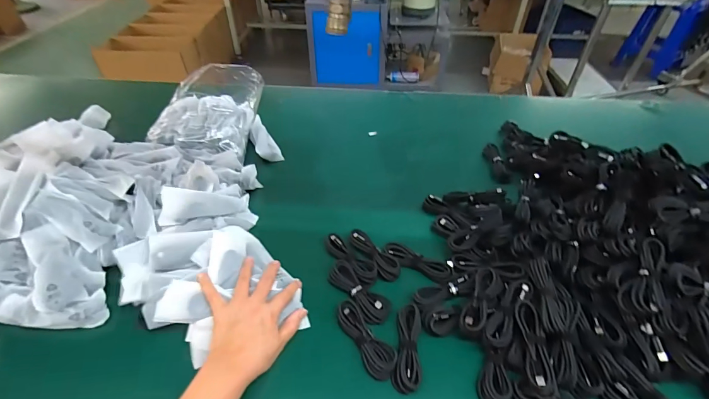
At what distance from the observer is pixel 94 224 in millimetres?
556

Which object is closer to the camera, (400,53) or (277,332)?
(277,332)

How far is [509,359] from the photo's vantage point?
449 millimetres

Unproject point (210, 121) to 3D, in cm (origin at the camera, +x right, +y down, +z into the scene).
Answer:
(-30.5, -16.5, 74.8)

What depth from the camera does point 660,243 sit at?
0.49 m

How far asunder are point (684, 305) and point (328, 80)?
218.9 centimetres

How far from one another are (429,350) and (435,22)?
2.20 m

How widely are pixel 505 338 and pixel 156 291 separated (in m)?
0.47

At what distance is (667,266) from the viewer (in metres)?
0.48

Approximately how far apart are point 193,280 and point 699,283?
680 millimetres

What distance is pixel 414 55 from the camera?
2343 mm

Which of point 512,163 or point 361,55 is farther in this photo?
point 361,55

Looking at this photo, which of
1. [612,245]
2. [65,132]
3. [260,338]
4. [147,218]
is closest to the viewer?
[260,338]

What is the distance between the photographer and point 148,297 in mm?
470

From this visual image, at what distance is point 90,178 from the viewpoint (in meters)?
0.60

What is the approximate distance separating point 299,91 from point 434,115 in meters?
0.38

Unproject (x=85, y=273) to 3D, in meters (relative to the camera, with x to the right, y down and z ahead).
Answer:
(-0.388, 0.106, 0.510)

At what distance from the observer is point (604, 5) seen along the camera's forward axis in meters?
1.89

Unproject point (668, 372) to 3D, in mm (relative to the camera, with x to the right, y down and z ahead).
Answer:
(391, 215, 441)

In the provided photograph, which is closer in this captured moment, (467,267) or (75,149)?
(467,267)

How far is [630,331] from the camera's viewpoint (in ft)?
1.50

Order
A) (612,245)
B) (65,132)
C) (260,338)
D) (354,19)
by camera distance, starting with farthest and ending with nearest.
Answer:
(354,19) → (65,132) → (612,245) → (260,338)

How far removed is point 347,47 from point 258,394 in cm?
216.5
